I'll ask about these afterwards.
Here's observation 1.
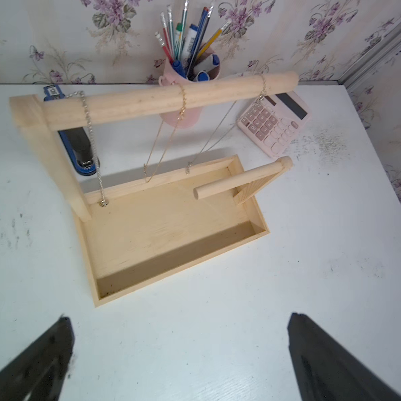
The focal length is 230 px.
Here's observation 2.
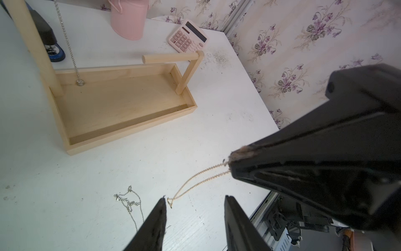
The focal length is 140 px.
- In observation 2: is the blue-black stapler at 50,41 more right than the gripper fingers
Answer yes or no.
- No.
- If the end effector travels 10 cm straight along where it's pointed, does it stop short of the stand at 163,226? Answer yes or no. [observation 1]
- Yes.
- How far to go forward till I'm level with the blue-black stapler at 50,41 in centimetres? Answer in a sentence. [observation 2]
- The forward offset of the blue-black stapler at 50,41 from the gripper's fingertips along the approach axis is 25.6 cm.
